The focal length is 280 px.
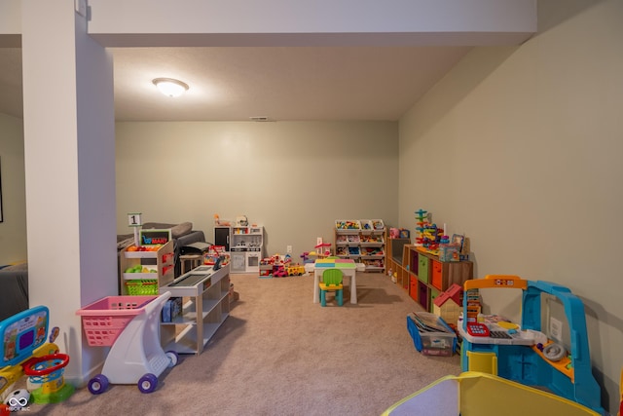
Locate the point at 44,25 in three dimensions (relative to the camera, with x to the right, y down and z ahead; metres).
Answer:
(-1.78, -1.21, 1.83)

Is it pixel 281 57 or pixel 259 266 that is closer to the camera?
pixel 281 57

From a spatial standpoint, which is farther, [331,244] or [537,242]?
[331,244]

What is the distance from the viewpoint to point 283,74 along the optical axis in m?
3.29

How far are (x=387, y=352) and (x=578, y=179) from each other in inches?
69.0

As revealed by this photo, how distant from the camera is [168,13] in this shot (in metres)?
1.93

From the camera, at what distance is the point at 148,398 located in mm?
1719

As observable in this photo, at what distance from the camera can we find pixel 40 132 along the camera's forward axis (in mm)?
1823

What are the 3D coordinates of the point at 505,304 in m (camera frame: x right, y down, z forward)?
(1.61, 0.80, 2.28)

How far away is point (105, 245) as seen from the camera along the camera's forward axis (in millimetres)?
2076

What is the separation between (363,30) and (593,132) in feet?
4.95

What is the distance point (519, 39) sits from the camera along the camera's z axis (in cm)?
200

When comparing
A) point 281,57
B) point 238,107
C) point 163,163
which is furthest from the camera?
point 163,163

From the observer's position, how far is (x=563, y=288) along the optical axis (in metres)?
1.58

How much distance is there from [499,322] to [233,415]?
1.80 metres

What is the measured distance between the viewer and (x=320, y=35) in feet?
6.50

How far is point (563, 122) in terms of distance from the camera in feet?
5.59

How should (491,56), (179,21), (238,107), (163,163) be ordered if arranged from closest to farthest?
(179,21), (491,56), (238,107), (163,163)

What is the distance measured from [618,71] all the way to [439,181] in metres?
2.13

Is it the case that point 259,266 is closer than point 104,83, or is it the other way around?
point 104,83

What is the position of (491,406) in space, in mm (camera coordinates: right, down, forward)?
(516, 571, 791)

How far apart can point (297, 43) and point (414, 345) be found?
2.62 meters

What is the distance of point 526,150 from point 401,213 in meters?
3.13
